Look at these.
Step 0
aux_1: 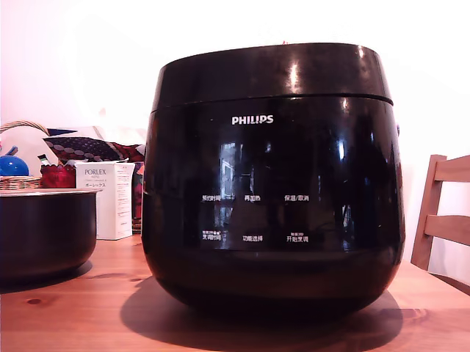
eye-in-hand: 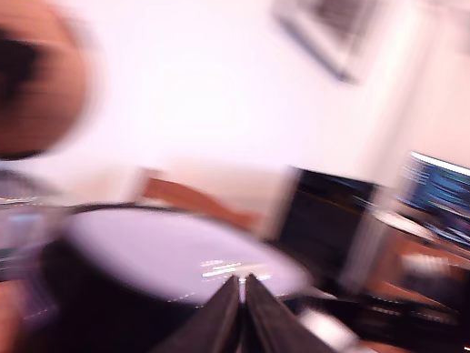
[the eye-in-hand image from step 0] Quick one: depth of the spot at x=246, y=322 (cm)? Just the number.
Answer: 11.3
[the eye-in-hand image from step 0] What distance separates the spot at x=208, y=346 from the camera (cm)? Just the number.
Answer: 8.5
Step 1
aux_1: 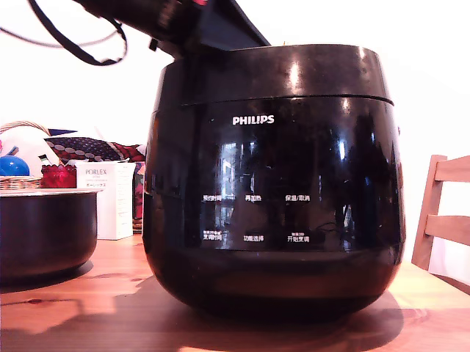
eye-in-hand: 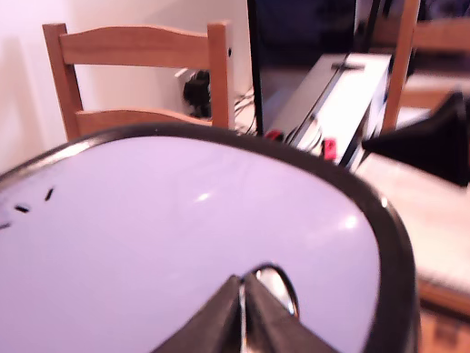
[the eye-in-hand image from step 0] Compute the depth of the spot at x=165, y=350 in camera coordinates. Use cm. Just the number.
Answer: 8.5
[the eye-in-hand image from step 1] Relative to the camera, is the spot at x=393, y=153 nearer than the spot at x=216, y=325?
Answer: No.
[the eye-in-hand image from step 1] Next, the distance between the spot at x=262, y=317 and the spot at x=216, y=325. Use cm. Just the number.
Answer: 1.2
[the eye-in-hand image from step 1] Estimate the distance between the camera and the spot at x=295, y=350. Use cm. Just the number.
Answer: 8.4
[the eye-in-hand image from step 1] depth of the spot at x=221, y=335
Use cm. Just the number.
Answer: 9.1
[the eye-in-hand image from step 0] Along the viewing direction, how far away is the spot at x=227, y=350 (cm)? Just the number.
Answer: 9.7
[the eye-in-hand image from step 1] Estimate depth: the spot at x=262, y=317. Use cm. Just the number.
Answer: 9.9
